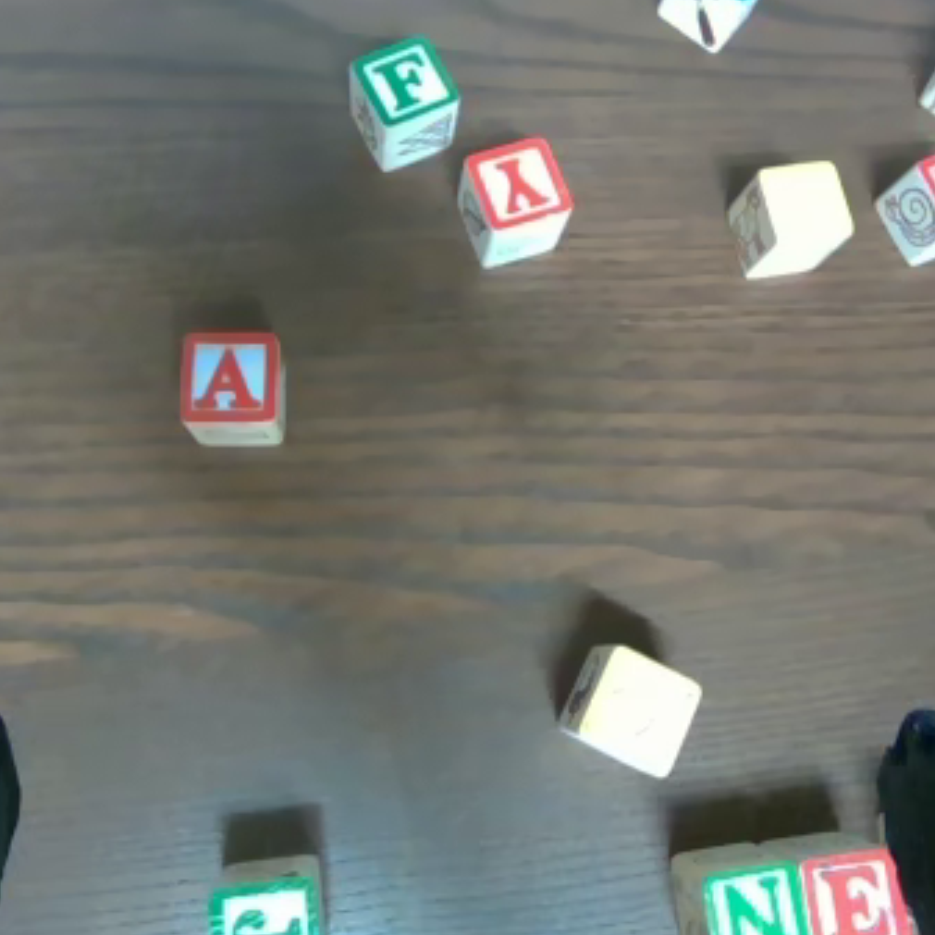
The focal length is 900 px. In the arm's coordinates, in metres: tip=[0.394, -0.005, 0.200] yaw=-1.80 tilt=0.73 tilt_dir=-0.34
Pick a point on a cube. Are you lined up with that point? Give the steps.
Cube: pixel (228, 387)
Going straight down, the gripper lands at: (374, 717)
Offset right in the image ≈ -0.049 m
Offset up in the image ≈ 0.100 m
Image right, in the arm's axes = (cos(yaw), sin(yaw)) = (cos(-1.80), sin(-1.80)) = (-0.227, -0.974)
Image up, in the arm's axes = (-sin(yaw), cos(yaw)) = (0.974, -0.227)
Move = offset right · image right + offset up · image up = -0.049 · (-0.227, -0.974) + 0.100 · (0.974, -0.227) = (0.109, 0.025) m
Goal = tip + move = (0.394, -0.005) + (0.109, 0.025) = (0.503, 0.020) m
Length of the move = √(0.109² + 0.025²) = 0.112 m
Lined up (within 0.02 m)? 0.112 ≥ 0.02, so no
